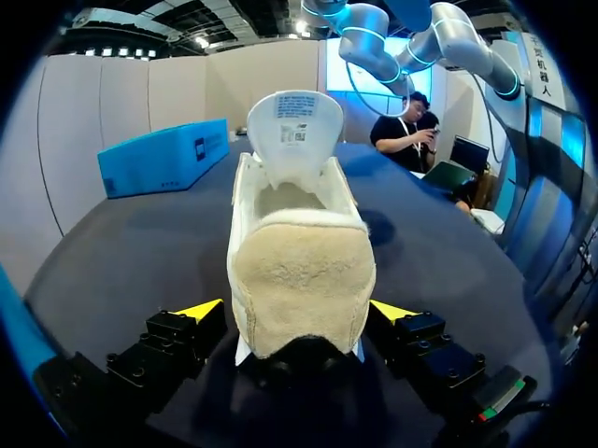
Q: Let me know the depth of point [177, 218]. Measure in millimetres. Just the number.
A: 285
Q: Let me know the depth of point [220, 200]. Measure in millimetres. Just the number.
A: 342
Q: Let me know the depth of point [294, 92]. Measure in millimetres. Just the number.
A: 127
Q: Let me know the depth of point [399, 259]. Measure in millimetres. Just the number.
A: 221
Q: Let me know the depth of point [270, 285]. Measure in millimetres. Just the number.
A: 61
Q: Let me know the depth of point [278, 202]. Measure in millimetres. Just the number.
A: 213
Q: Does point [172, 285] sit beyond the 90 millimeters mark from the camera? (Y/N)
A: Y
